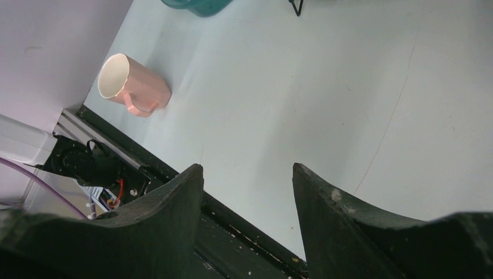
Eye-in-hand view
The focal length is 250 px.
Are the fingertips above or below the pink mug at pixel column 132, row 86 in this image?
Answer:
below
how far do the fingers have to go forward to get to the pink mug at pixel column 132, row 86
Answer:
about 0.253 m
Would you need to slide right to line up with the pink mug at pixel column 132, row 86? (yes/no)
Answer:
no
